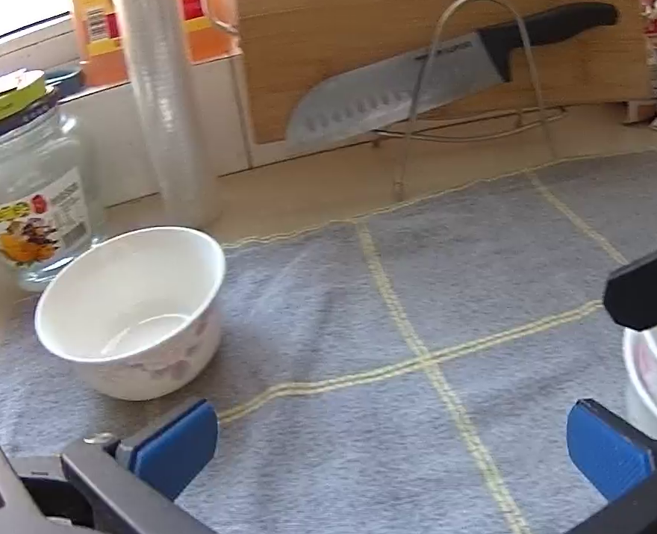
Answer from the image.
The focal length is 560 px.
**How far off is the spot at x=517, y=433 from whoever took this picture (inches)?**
9.5 inches from the camera.

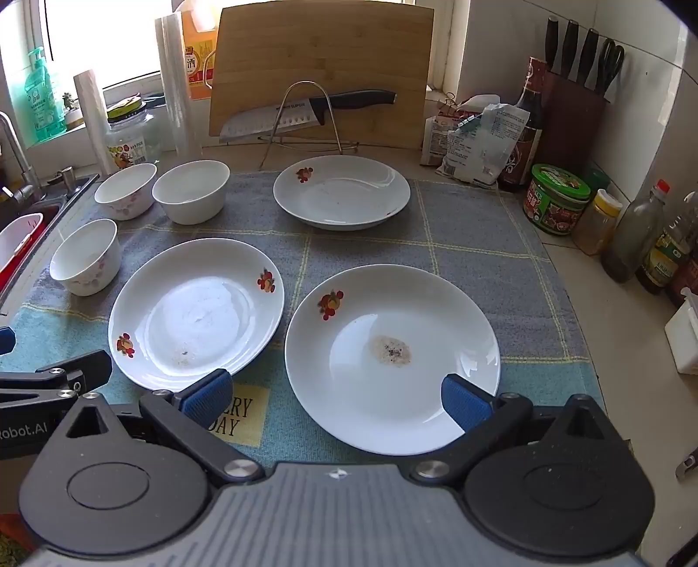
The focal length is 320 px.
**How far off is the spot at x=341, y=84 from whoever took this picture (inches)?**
16.6 inches from the camera.

